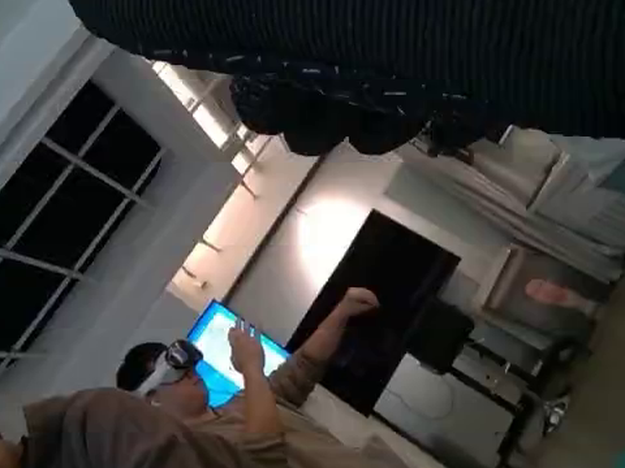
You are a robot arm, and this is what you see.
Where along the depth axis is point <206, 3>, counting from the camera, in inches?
Close to 2.9 in.
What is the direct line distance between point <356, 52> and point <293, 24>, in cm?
It comes to 1.0 cm.
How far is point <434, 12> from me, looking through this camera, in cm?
6.2 cm.
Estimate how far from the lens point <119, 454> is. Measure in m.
0.605 m, roughly.
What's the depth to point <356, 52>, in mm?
About 68 mm from the camera.
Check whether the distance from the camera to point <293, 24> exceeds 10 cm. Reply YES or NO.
NO
